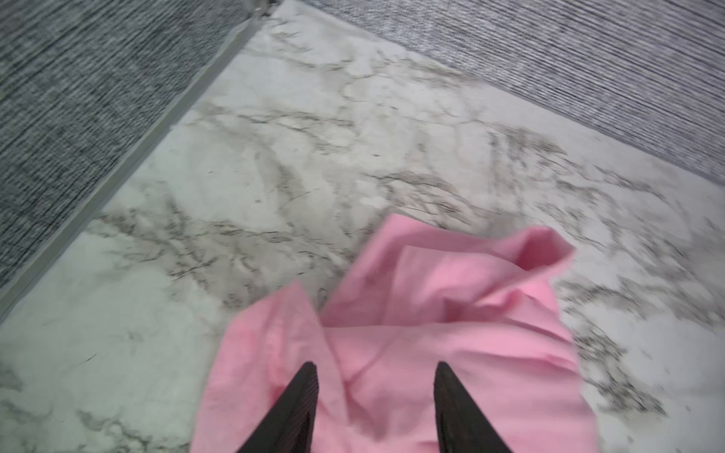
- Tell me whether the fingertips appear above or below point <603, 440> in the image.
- Above
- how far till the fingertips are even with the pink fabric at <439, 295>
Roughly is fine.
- 9 cm
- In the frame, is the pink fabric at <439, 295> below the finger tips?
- No
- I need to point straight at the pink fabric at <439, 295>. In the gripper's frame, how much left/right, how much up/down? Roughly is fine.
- Right: 5 cm / down: 4 cm
